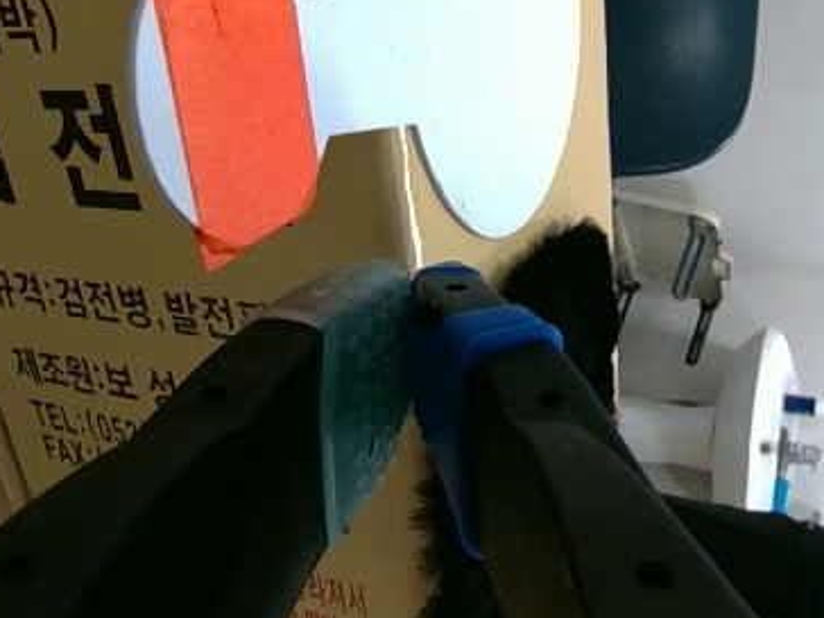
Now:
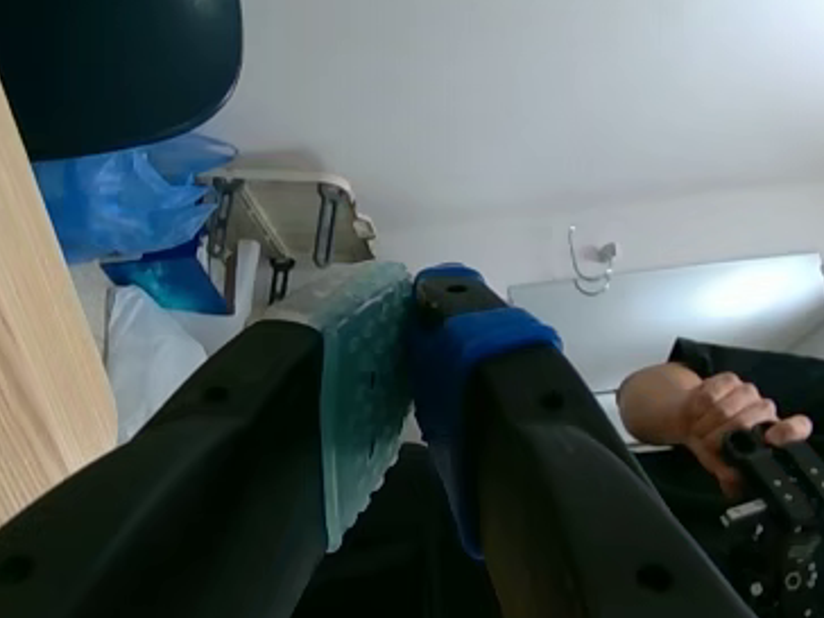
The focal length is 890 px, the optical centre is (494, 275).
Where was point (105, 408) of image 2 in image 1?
hidden
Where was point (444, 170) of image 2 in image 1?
[819, 224]
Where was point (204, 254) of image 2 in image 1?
hidden
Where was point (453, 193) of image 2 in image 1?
[821, 249]
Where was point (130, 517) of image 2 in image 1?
on the gripper
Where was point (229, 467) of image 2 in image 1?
on the gripper
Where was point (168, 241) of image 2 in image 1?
hidden
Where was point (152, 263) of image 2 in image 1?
hidden
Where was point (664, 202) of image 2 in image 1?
out of view
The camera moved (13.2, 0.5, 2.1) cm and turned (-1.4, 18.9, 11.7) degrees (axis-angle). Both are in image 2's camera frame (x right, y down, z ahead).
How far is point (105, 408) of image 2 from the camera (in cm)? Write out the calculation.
Same point in image 1: hidden, so can't triangulate
Depth ≈ 55.8 cm
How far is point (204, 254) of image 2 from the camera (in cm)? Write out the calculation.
Same point in image 1: hidden, so can't triangulate
Depth ≈ 210.4 cm
